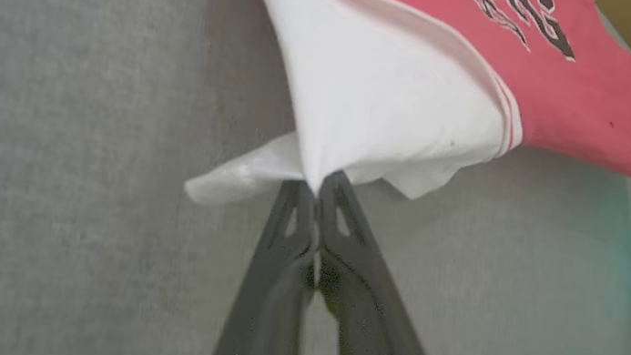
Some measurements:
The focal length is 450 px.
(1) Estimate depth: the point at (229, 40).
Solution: 6.0 in
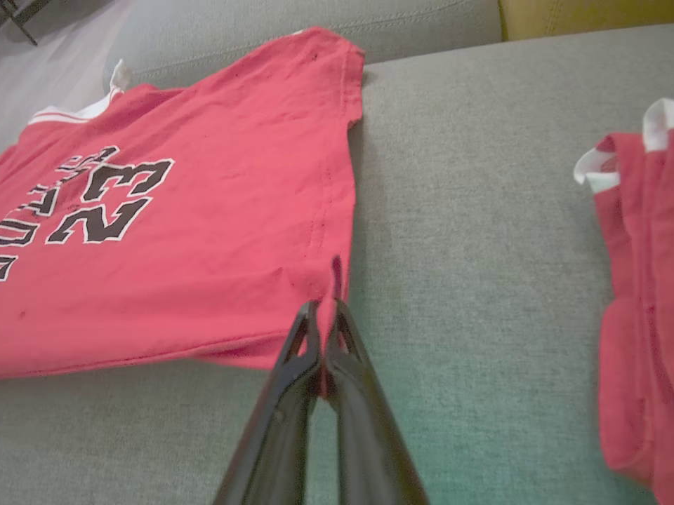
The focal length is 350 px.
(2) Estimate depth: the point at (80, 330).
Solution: 6.2 in
